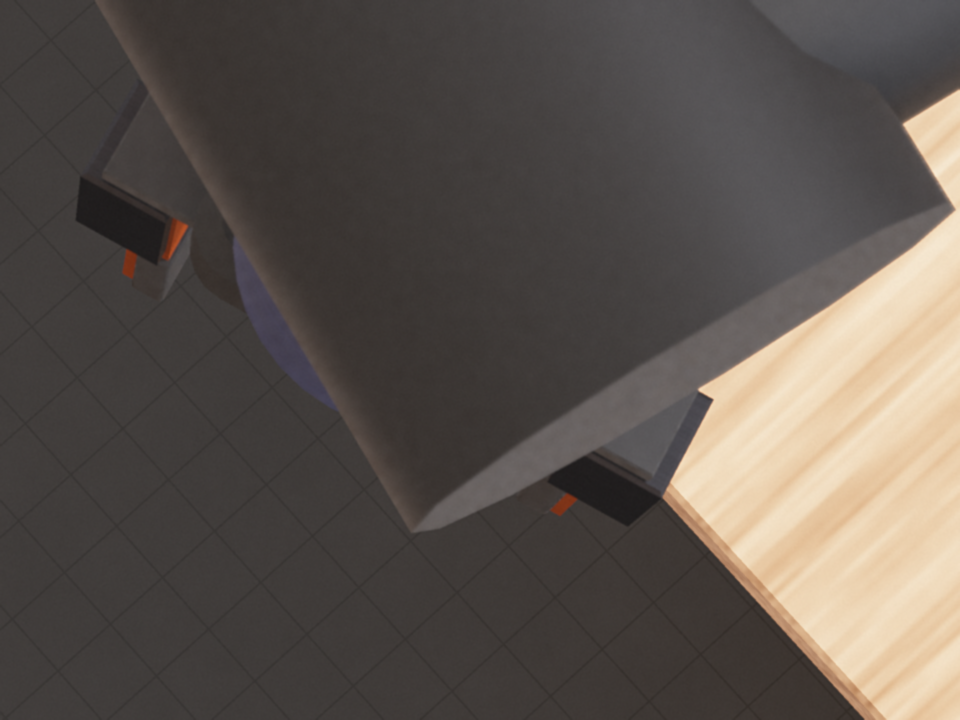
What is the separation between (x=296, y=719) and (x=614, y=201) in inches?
52.86

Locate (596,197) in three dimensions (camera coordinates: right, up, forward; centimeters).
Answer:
(1.7, 2.4, 54.7)

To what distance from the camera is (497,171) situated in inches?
21.59

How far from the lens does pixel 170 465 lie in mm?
1885

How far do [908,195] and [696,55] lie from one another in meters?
0.041

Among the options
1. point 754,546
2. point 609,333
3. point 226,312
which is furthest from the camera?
point 226,312

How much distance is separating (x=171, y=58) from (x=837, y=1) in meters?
0.103

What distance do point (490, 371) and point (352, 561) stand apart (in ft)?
4.370

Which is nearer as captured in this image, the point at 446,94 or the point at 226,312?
the point at 446,94

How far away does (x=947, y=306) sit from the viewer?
1075 mm

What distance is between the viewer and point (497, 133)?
21.57 inches

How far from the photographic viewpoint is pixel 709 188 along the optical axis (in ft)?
1.794

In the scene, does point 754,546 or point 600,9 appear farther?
point 754,546

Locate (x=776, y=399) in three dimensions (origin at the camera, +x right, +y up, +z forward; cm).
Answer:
(8.5, -1.1, 107.2)

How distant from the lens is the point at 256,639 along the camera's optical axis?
6.148ft

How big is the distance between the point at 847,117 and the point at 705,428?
509mm

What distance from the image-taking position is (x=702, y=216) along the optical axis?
0.546m

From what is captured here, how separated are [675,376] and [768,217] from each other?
5.1 cm

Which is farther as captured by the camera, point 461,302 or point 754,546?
point 754,546

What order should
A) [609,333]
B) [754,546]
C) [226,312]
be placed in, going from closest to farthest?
[609,333]
[754,546]
[226,312]

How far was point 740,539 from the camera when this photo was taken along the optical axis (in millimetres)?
1067

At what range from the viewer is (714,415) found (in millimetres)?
1072

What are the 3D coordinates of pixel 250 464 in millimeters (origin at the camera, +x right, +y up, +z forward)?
(-116, -53, 1885)
